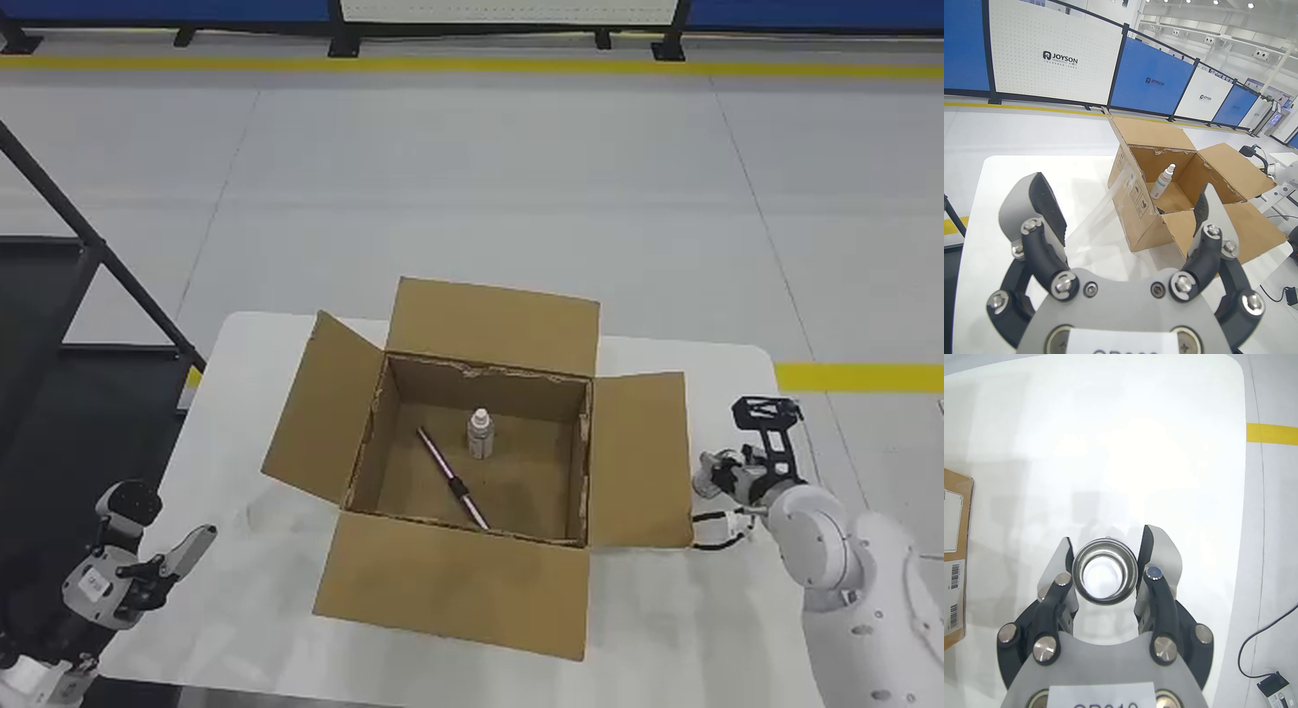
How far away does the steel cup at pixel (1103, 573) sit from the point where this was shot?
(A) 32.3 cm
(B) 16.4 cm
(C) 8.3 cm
C
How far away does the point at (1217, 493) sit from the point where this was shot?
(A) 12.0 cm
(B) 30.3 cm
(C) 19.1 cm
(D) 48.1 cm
C
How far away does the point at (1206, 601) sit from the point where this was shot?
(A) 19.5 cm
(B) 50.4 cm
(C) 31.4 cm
A
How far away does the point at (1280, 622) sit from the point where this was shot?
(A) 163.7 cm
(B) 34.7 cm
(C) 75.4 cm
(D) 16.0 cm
C
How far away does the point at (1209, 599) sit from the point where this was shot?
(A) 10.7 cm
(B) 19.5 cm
B
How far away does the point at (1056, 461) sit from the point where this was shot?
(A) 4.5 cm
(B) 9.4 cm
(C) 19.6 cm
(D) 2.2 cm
C
